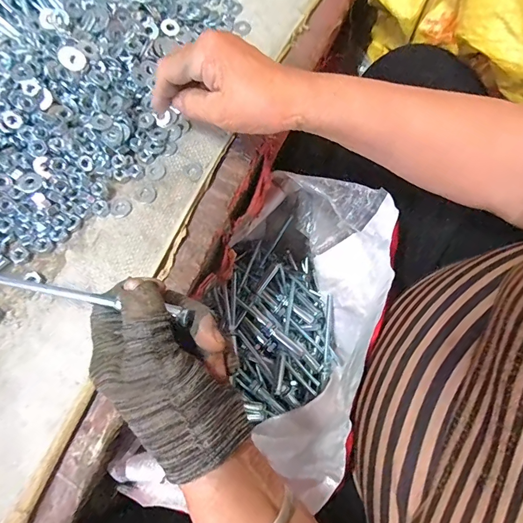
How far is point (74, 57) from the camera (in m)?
0.344
